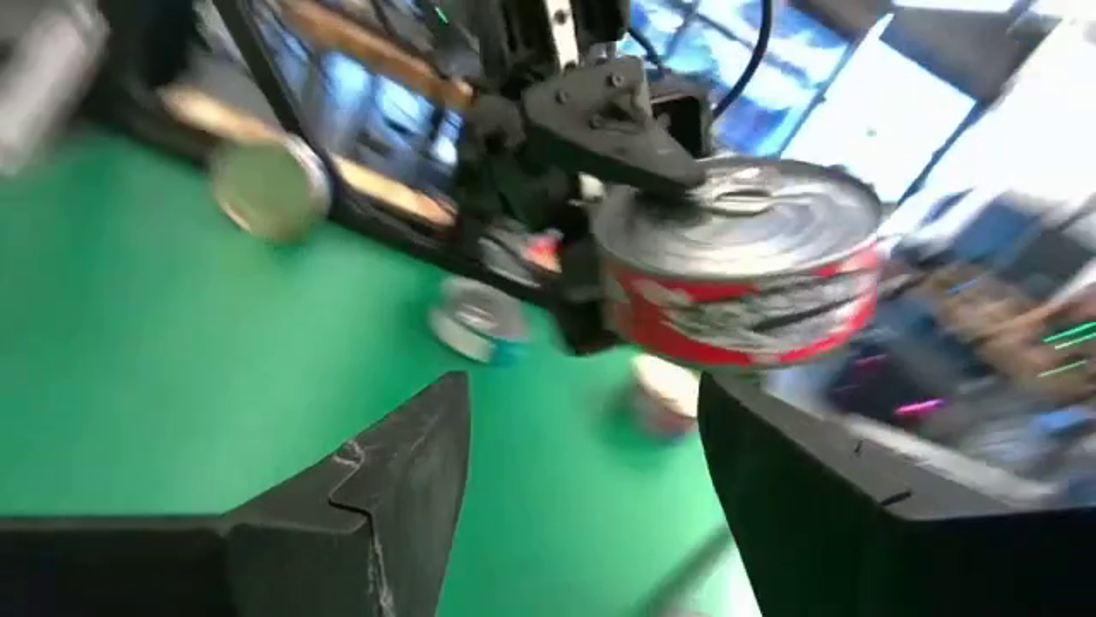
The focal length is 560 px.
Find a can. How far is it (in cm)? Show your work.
Position in the image: (740, 259)
Edge pixels: (602, 258), (879, 268)
Span in pixels = √((879 − 602)² + (268 − 258)²) = 277 px
Physical span ≈ 8.3 cm
Distance from the camera = focal length × physical span ÷ span in pixels = 560 × 8.3 ÷ 277 = 16.8 cm
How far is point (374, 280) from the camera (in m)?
0.520
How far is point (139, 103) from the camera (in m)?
0.521
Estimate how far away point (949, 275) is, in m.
3.330
